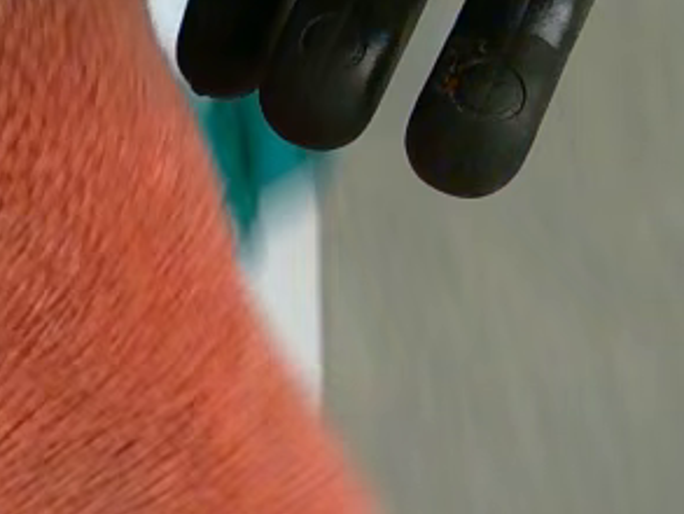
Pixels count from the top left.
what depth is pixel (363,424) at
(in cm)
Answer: 69.9
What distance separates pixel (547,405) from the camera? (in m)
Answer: 0.675
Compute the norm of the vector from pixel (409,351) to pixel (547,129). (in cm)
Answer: 20.7
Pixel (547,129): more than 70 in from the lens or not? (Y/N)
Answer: N
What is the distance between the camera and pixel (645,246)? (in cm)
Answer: 70.0
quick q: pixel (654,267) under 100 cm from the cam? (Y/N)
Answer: Y
